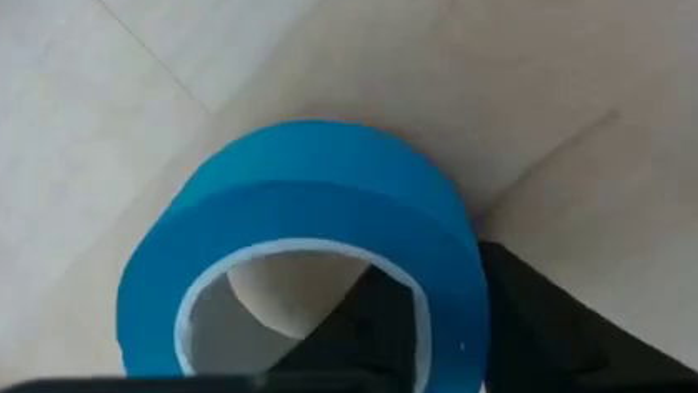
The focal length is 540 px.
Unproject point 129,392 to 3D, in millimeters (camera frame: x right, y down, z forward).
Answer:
(-14, 13, 37)

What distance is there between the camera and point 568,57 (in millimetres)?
85

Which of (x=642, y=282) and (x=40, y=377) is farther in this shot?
(x=40, y=377)

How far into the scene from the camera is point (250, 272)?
4.60 inches

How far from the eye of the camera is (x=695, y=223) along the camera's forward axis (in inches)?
3.58

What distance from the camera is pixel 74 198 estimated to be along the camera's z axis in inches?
4.93

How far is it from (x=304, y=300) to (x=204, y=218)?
0.042 m

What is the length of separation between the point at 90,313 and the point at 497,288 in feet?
0.342

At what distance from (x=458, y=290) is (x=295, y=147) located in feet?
0.113

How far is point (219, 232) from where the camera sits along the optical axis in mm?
82

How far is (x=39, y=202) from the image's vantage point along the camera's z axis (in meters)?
0.128

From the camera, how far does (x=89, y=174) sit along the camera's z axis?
4.77 inches

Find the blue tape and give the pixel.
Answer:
[302, 252]

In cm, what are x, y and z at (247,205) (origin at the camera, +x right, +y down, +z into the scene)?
(-1.5, 0.1, 8.0)

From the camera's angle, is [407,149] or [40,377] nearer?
[407,149]

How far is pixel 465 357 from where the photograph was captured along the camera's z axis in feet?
0.287

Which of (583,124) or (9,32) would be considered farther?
(9,32)

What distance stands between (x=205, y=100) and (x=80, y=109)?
1.12 inches
